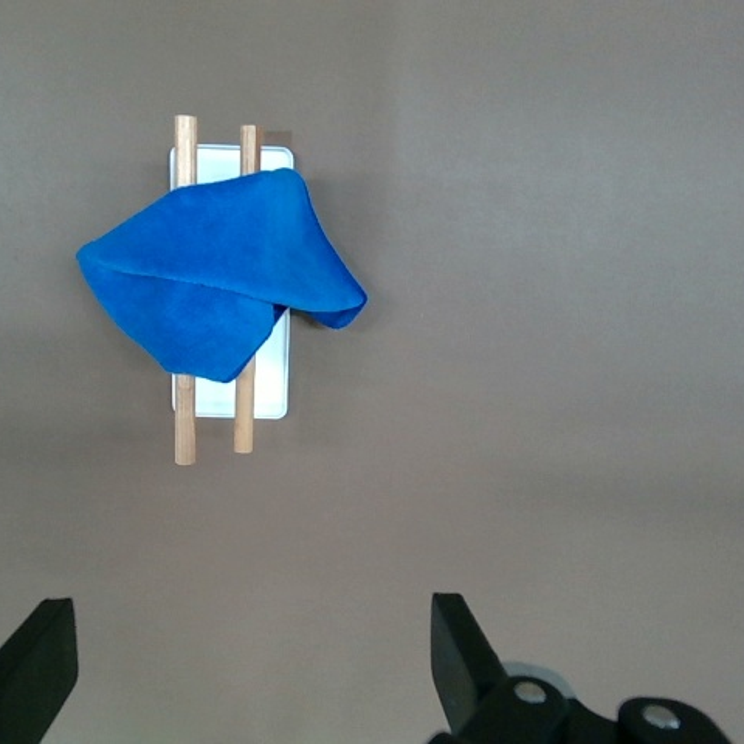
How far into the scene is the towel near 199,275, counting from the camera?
40.0 centimetres
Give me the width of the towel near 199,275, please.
12.1 centimetres
